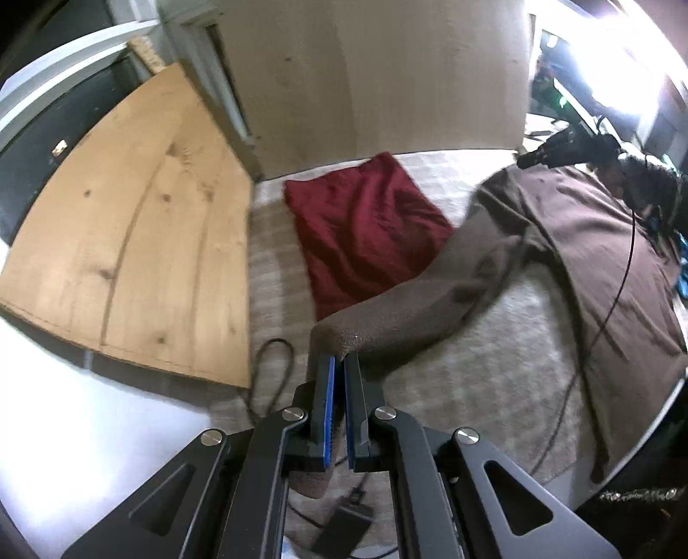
Taking depth into account, what's the distance between the wooden panel located at <142, 241> and the checked cover located at <452, 387>? [mm] Roughly is fine. Return JSON.

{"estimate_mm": 331}

Which one is less deep in the scene, the folded red garment located at <366, 224> or the wooden panel located at <142, 241>? Return JSON.

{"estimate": "wooden panel"}

dist pixel <191, 222> to the folded red garment located at <366, 224>? [mm] Roughly is fine. Return JSON.

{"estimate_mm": 212}

Guess how far pixel <191, 222> is from the lens. [mm] Roughly is fine. Return JSON.

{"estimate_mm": 245}

Could you estimate how far pixel <232, 145> is from the camera? [mm] Roughly is fine. Return JSON.

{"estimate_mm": 358}

Identify whichever of the checked cover located at <452, 387> and pixel <558, 204> lies farther from the camera. Return JSON.

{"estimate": "pixel <558, 204>"}

Compare the depth of pixel <554, 379> and pixel <469, 148>; which is closer to the camera? Return JSON.

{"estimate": "pixel <554, 379>"}

